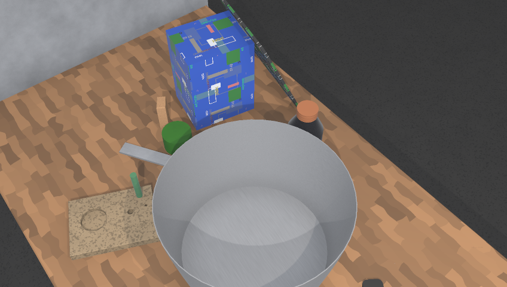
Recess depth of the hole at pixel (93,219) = 0.7 cm
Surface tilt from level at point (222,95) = 90°
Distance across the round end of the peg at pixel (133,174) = 0.9 cm
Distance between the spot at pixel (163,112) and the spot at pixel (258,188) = 19.4 cm
